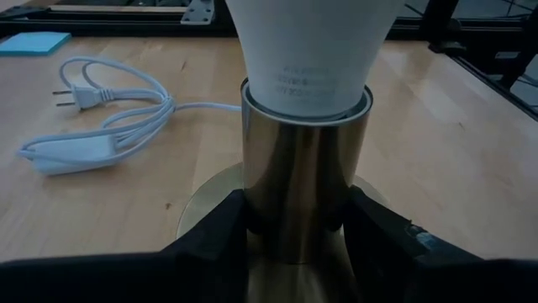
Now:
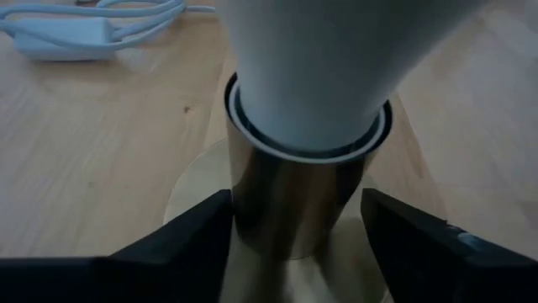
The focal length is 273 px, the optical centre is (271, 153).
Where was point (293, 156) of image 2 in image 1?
moved
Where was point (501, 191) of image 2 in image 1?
hidden
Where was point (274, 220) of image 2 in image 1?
on the gripper
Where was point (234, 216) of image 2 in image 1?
on the gripper
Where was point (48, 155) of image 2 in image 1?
hidden
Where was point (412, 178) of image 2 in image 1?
hidden
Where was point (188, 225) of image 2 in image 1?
on the gripper
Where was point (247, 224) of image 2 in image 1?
on the gripper
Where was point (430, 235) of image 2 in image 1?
on the gripper
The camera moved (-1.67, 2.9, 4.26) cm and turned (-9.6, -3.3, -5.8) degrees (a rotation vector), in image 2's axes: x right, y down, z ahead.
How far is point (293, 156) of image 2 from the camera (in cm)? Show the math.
Same point in image 1: it moved, so can't triangulate
Estimated depth: about 6.1 cm
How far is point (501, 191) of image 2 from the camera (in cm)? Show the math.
Same point in image 1: hidden, so can't triangulate
Estimated depth: about 14.2 cm
